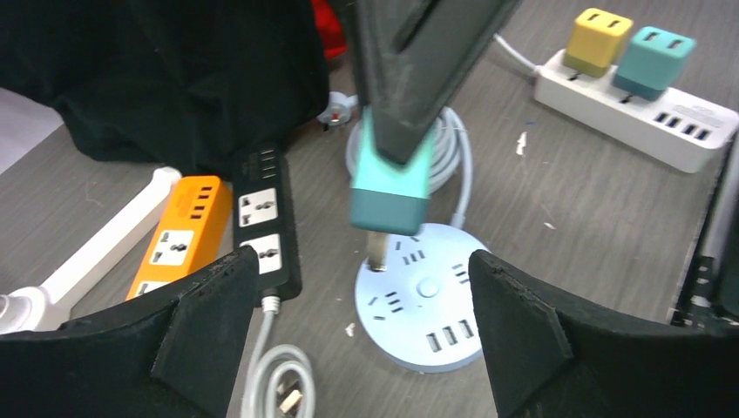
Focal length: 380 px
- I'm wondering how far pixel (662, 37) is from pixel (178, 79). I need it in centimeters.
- approximately 42.2 cm
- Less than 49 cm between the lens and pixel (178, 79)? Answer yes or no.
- yes
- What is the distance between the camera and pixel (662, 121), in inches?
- approximately 12.1 in
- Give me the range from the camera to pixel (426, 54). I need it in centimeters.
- approximately 11.9 cm
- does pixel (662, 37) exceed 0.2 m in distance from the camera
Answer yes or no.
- yes
